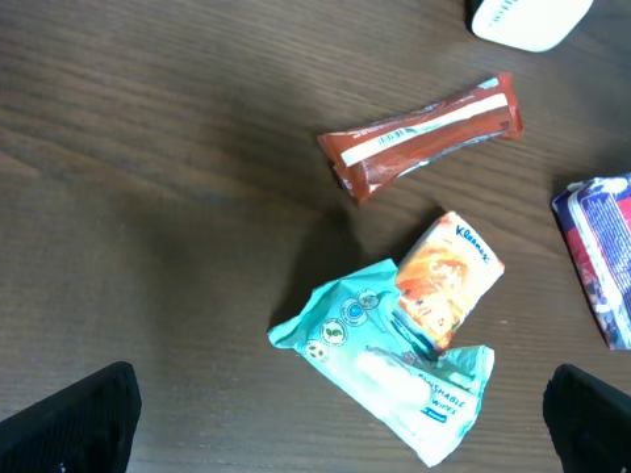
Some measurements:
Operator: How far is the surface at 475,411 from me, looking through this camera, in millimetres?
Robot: 215mm
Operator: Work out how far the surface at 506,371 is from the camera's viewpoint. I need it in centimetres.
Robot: 27.3cm
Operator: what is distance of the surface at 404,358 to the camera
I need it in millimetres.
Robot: 212mm
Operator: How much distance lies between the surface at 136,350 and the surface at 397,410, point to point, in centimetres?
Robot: 13.7cm
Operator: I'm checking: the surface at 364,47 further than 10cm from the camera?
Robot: yes
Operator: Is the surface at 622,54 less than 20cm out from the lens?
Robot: no
